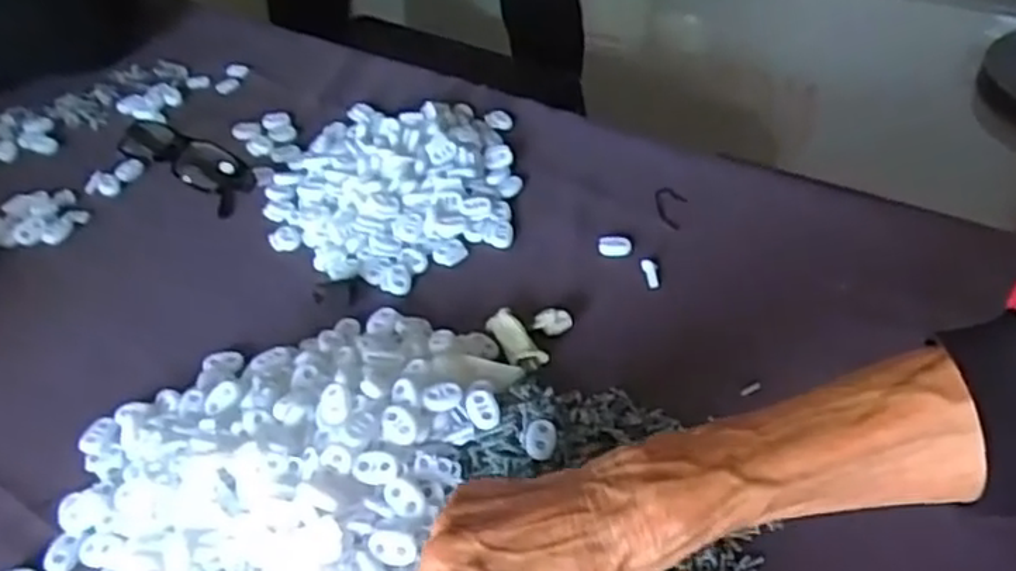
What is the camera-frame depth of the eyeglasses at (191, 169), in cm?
64.4
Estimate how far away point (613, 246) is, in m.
0.57
